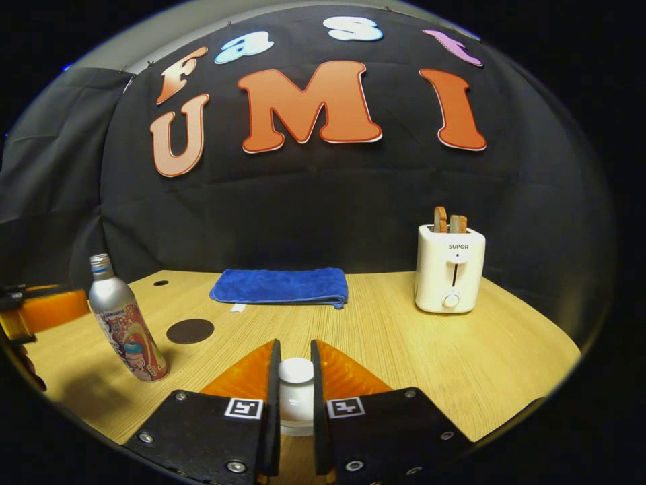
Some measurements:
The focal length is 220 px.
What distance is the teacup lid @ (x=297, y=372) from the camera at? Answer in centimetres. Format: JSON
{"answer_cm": 10.4}
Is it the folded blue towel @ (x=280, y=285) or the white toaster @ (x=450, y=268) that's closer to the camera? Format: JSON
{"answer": "white toaster"}
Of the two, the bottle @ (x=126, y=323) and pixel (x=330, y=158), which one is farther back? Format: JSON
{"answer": "pixel (x=330, y=158)"}
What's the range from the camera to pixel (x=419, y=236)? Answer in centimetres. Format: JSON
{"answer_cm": 42.2}
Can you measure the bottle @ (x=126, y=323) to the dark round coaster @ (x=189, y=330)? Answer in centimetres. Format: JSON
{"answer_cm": 19.8}
